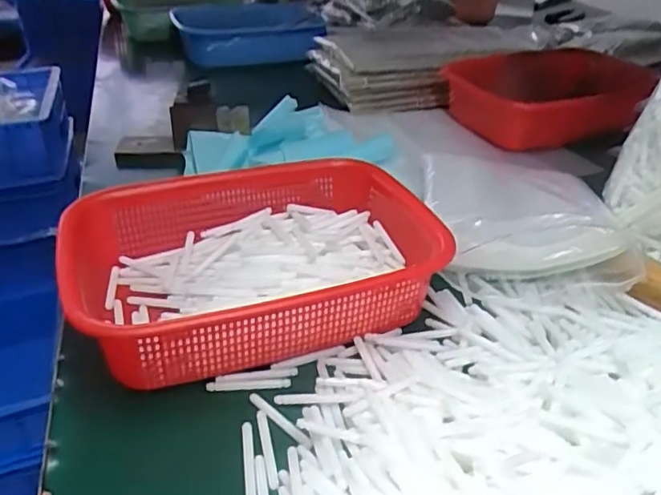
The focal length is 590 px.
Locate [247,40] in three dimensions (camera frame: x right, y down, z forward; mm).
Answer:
(-133, -333, 947)

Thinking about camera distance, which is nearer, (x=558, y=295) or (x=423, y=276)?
(x=423, y=276)

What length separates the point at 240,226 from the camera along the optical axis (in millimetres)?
542

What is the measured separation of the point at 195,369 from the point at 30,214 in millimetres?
689

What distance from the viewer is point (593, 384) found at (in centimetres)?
39.0

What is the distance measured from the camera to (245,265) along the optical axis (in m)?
0.492

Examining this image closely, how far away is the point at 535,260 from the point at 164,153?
0.434 metres

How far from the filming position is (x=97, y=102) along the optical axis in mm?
853

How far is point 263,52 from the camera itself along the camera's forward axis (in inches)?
40.87

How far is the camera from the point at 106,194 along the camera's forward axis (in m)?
0.482

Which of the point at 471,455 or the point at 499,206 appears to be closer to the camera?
the point at 471,455

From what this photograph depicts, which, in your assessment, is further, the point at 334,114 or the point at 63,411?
the point at 334,114

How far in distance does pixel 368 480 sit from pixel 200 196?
290 millimetres

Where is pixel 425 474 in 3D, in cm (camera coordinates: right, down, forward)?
(5.4, 12.8, 33.2)

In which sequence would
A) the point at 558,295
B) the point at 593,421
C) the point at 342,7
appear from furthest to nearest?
the point at 342,7
the point at 558,295
the point at 593,421

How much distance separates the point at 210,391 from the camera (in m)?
0.411

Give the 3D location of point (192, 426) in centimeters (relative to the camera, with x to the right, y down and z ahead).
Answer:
(-9.1, 11.8, 38.8)

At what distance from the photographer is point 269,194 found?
546 millimetres

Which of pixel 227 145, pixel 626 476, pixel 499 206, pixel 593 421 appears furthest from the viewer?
pixel 227 145

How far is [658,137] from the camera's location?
511 mm

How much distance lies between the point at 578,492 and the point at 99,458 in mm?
287

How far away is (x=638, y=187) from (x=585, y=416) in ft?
0.829

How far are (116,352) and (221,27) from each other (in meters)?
0.600
